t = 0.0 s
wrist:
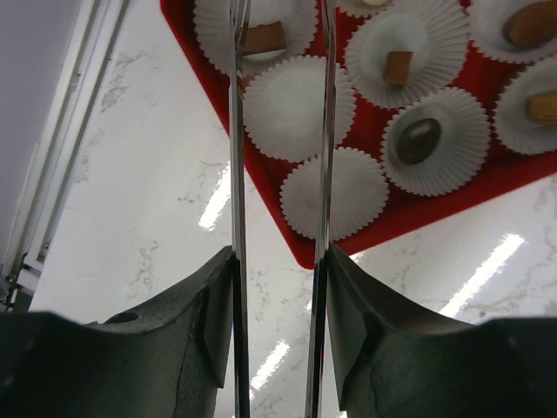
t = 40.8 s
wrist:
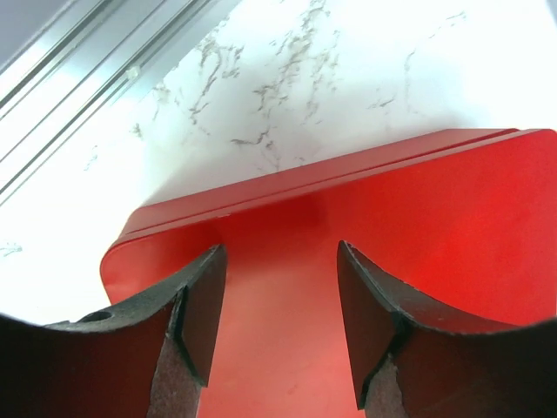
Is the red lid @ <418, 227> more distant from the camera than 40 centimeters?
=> No.
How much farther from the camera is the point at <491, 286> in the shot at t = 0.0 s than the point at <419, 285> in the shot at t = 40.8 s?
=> 11.4 centimeters.
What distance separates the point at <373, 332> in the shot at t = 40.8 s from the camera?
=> 9.0 centimeters.
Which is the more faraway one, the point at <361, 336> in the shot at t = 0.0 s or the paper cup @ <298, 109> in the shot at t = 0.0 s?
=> The paper cup @ <298, 109> in the shot at t = 0.0 s.
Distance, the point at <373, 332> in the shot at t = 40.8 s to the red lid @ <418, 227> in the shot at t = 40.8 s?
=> 10.4 centimeters.
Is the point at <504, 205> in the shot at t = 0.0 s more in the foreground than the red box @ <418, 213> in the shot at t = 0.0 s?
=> No.
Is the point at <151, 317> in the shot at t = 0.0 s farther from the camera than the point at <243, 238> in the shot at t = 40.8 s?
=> No.
